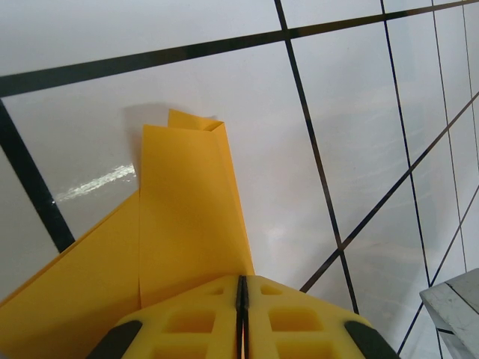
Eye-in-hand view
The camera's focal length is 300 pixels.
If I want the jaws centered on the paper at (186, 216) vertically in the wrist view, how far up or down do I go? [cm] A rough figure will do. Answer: up by 3 cm
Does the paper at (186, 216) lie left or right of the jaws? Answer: left
